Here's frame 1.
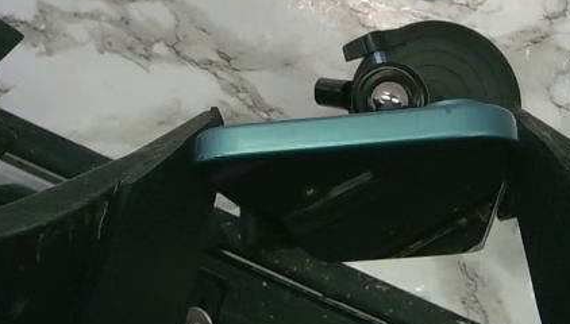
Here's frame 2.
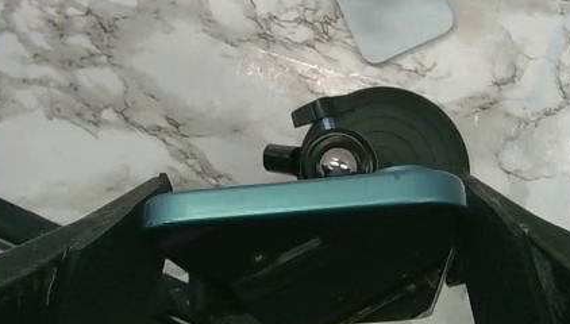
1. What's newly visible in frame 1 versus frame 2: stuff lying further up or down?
Down
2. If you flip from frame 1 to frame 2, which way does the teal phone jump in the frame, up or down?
Down
